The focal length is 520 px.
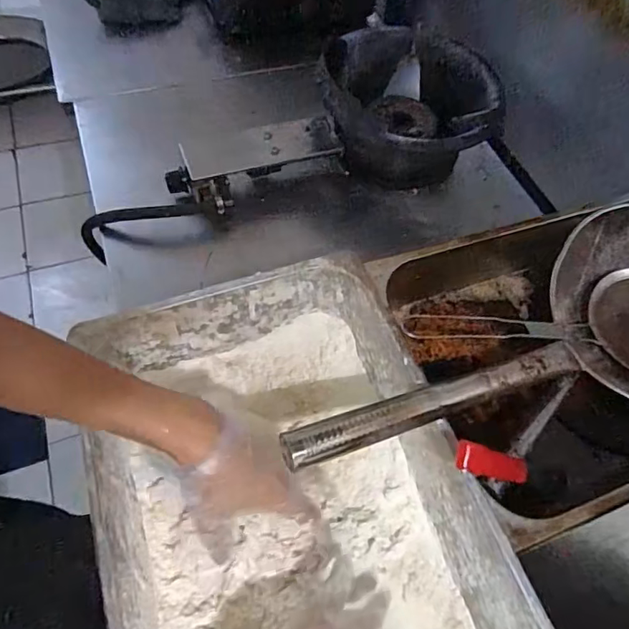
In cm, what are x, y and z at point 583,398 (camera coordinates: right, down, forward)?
(32.1, 10.0, 61.9)

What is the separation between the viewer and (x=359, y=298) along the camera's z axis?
23.73 inches

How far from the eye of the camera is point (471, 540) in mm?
496

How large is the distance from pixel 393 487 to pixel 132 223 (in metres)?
0.512

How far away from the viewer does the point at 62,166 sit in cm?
197.6

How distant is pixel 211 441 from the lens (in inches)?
15.90

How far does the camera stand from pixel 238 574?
54.2 cm

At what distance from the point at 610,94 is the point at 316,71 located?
0.507 meters

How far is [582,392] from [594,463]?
3.20 inches

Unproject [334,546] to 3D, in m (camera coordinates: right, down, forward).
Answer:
(0.021, 0.232, 0.538)

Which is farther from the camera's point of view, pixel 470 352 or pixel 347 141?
pixel 347 141

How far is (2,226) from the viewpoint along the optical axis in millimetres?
1765

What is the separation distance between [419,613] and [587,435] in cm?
27.9

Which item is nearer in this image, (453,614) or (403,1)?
(453,614)

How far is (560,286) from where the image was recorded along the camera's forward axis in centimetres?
66.9

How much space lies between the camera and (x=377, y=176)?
0.863 meters

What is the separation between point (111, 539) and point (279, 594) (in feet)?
0.572

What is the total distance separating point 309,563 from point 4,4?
2.706 m

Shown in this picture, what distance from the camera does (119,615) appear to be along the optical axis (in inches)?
16.25

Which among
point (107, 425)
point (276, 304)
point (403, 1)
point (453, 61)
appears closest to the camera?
point (107, 425)

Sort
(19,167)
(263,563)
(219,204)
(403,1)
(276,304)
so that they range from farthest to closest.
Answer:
(19,167)
(403,1)
(219,204)
(276,304)
(263,563)

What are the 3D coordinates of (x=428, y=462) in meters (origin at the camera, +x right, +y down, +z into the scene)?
(0.117, 0.150, 0.540)

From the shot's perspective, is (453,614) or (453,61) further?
(453,61)
